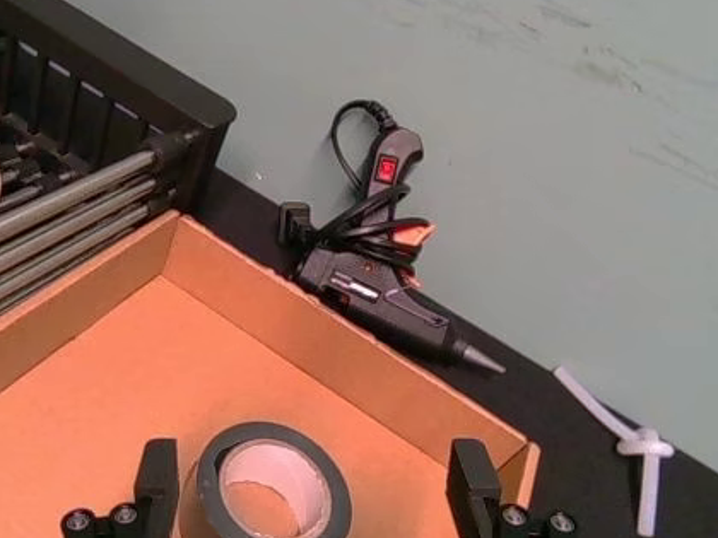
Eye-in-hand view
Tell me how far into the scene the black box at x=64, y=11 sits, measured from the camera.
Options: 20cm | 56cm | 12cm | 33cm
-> 33cm
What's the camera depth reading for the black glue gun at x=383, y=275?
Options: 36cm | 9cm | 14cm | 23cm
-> 36cm
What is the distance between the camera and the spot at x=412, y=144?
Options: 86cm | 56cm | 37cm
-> 37cm
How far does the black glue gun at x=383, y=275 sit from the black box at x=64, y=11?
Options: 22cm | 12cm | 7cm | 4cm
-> 22cm
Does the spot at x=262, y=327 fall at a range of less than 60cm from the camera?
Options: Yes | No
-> Yes
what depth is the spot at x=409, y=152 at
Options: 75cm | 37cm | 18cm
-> 37cm
